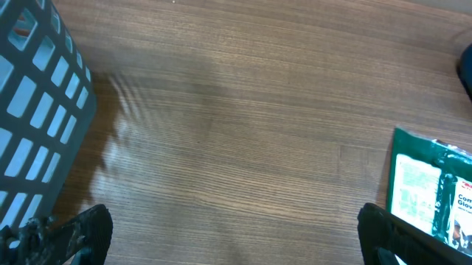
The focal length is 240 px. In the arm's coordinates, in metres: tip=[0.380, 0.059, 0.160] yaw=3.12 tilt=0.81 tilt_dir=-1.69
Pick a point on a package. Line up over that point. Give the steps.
Package: pixel (430, 185)
Where the gripper would land: (219, 219)
Error right in the image ≈ 0.261 m
Error up in the image ≈ 0.041 m
Image right, in the arm's axes = (cos(yaw), sin(yaw)) = (cos(3.12), sin(3.12)) = (-1.000, 0.022)
Image up, in the arm's axes = (-sin(yaw), cos(yaw)) = (-0.022, -1.000)
Move = error right * image right + error up * image up = 0.261 * (-1.000, 0.022) + 0.041 * (-0.022, -1.000) = (-0.262, -0.035) m
Goal = tip + move = (0.380, 0.059) + (-0.262, -0.035) = (0.118, 0.024) m
Length of the move = sqrt((-0.262)^2 + (-0.035)^2) = 0.264 m
Lined up already (within 0.02 m)? 0.264 >= 0.02, so no
